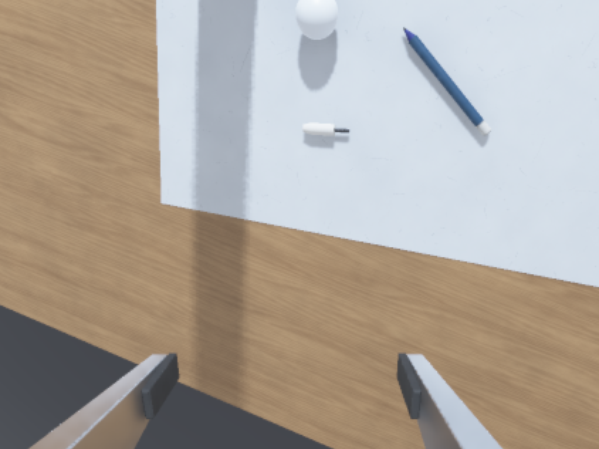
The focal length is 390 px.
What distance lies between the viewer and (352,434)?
0.463 metres

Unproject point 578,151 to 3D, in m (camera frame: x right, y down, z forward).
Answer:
(0.241, -0.062, 0.328)

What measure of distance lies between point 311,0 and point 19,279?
503 mm

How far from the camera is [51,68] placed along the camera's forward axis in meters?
0.440

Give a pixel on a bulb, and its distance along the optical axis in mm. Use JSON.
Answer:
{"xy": [315, 2], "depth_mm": 325}

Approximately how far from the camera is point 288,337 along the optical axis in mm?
450

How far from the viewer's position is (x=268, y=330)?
454 millimetres

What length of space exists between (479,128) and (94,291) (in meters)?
0.484

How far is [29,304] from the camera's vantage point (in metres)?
0.541

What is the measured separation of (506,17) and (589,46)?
69 mm

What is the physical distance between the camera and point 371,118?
367 millimetres

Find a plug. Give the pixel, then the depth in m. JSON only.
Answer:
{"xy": [322, 130], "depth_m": 0.370}

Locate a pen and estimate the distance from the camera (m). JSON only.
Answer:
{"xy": [447, 83], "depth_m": 0.336}

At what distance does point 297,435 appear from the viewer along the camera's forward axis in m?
1.620

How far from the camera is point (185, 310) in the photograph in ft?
1.568

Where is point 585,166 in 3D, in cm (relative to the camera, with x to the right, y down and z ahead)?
(24.9, -4.9, 32.9)
